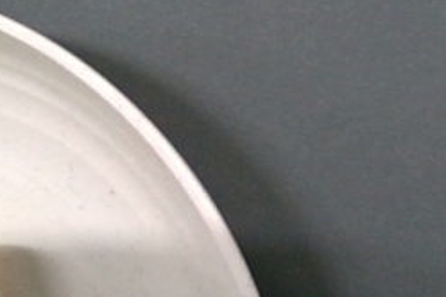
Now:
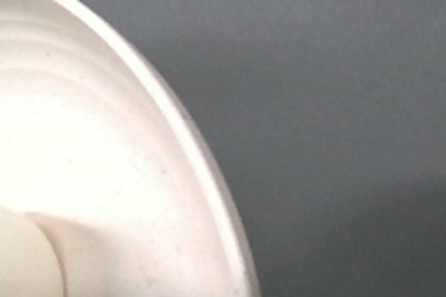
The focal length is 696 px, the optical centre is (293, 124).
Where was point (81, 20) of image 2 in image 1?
moved
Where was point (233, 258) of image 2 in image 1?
moved
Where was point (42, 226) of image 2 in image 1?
moved
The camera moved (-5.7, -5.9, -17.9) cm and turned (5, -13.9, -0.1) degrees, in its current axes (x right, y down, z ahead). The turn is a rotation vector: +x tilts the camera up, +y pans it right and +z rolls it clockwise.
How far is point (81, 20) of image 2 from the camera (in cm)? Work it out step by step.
Same point in image 1: it moved, so can't triangulate
Depth by eye ≈ 15.3 cm
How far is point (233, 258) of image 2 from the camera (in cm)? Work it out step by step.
Same point in image 1: it moved, so can't triangulate
Depth by eye ≈ 14.0 cm
